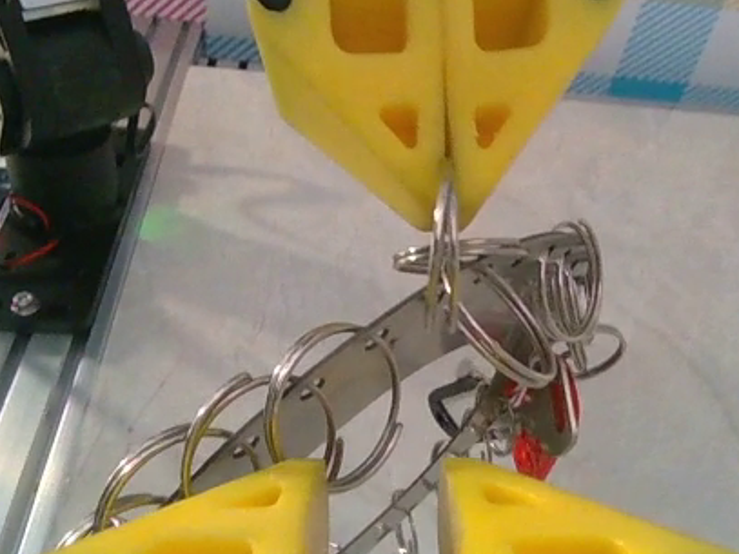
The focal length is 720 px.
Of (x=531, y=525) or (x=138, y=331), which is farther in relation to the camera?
(x=138, y=331)

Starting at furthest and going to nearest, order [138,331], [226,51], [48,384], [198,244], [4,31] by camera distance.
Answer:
1. [226,51]
2. [198,244]
3. [138,331]
4. [48,384]
5. [4,31]

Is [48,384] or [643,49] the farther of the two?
[643,49]

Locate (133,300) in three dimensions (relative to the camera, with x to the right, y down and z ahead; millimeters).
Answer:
(-137, 13, 417)

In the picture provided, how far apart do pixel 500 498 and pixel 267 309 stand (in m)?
0.353

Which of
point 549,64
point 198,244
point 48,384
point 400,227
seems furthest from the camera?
point 400,227

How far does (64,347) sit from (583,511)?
364 mm

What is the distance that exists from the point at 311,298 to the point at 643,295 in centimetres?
22.4

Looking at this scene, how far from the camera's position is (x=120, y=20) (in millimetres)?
368

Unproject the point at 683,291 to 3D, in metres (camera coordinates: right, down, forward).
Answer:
(0.215, 0.010, 0.488)

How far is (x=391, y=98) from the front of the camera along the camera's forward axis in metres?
0.092

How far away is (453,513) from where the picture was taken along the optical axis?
0.080m

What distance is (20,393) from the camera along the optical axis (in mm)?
363

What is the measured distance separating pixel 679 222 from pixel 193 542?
54.6 centimetres

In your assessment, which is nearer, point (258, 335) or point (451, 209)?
point (451, 209)

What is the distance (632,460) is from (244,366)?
21.3cm

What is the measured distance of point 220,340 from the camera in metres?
0.404

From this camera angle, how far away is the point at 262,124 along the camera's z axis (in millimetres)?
574

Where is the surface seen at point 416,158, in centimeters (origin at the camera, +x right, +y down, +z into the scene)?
(0.6, -1.6, 9.5)

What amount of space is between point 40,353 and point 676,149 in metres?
0.538

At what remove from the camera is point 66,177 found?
40.6cm

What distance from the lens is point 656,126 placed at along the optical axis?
65.9 centimetres

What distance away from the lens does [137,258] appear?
443 millimetres
